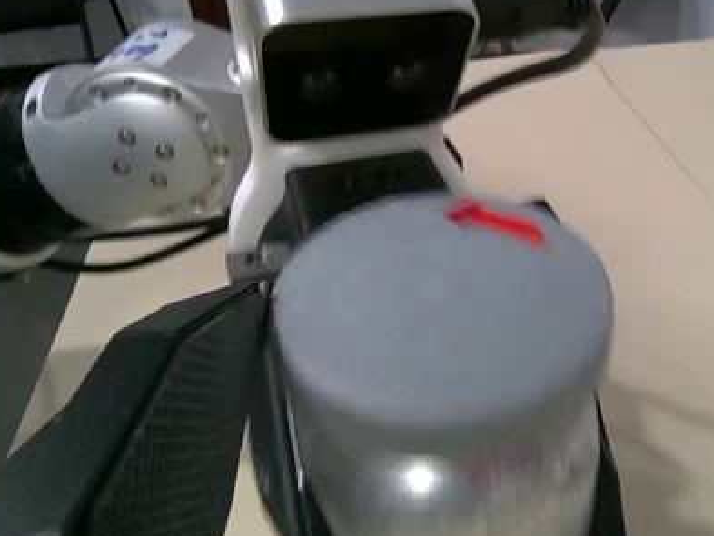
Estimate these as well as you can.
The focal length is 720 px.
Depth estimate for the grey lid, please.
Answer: Roughly 90 millimeters.
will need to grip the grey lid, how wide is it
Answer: Roughly 45 millimeters.
